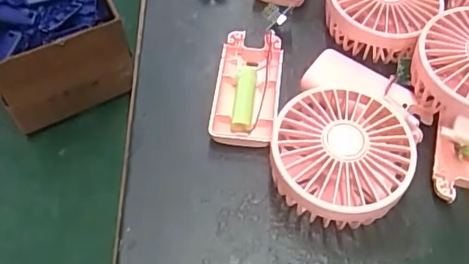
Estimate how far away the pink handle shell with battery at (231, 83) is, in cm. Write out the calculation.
Edge pixels: (270, 30), (249, 147)
Physical size ≈ 8.6 cm
Apparent size = √((270 − 249)² + (147 − 30)²) = 119 px
Focal length ≈ 520 px
Depth = focal length × physical size / apparent size = 520 × 8.6 / 119 = 37.6 cm
